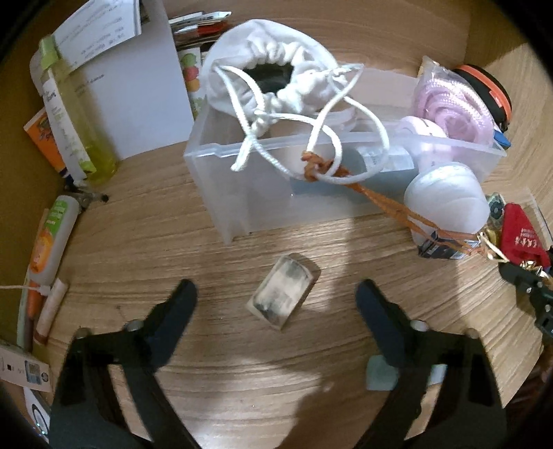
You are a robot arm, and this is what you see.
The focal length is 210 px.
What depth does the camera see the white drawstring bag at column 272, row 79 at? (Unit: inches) Somewhere near 3.6 in.
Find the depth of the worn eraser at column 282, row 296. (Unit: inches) The camera is 4.4 in from the worn eraser at column 282, row 296.
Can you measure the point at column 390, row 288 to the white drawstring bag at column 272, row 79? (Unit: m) Straight line: 0.142 m.
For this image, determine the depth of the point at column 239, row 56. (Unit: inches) Depth: 3.0 in.
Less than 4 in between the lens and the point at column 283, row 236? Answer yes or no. No
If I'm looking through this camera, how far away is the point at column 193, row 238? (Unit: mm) 147 mm.
